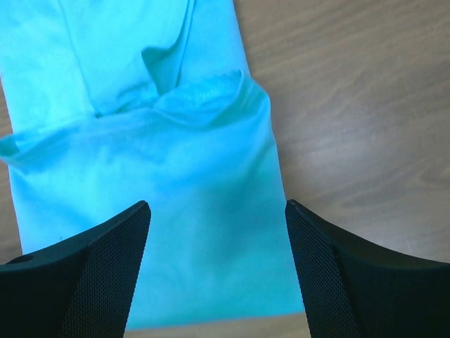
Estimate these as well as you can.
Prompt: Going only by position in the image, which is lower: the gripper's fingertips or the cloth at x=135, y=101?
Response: The gripper's fingertips.

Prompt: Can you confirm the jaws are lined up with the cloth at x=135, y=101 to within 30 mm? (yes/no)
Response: No.

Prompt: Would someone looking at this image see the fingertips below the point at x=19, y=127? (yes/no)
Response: Yes.

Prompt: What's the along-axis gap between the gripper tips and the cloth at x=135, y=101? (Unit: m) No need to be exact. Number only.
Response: 0.09

